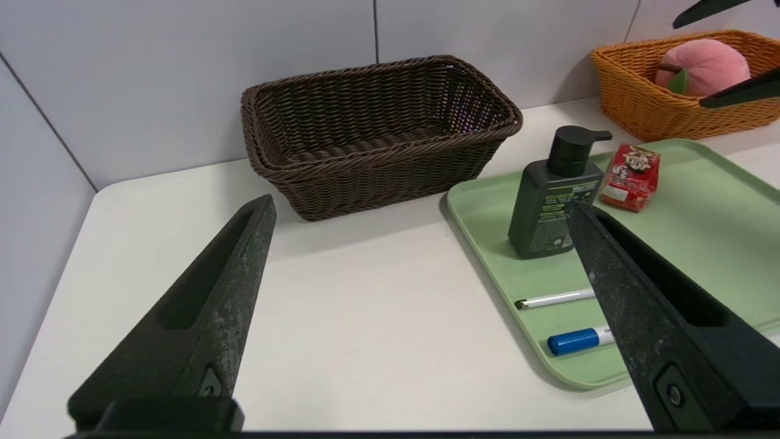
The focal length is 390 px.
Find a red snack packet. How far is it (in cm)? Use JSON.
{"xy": [629, 183], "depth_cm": 44.5}
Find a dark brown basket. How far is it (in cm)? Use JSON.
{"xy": [367, 136], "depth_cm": 56.5}
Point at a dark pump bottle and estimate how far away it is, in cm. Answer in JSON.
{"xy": [562, 178], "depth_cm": 33.7}
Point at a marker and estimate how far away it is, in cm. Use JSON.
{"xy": [570, 342], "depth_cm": 32.0}
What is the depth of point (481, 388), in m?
0.31
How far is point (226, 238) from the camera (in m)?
0.10
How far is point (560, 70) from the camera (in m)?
0.61
